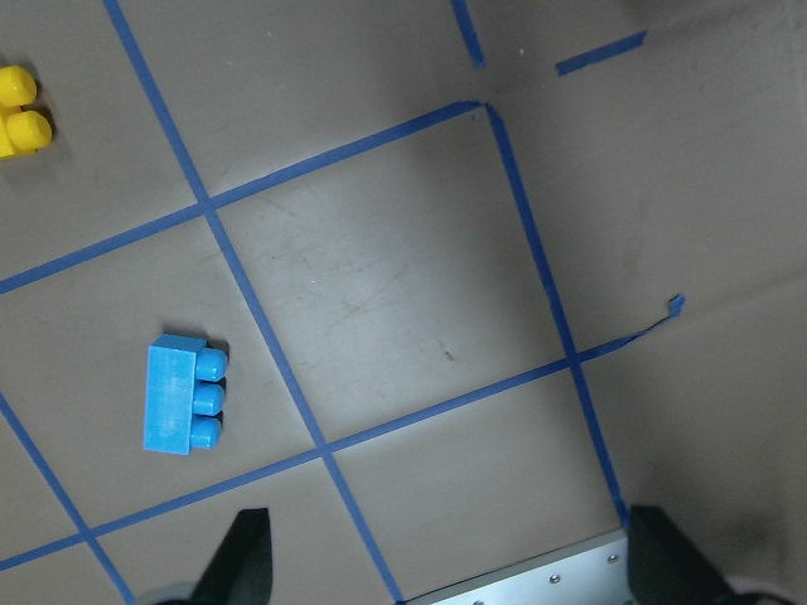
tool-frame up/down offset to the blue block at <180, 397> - 4 centimeters down
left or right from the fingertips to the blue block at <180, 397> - Left
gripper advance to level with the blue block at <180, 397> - 28 centimeters
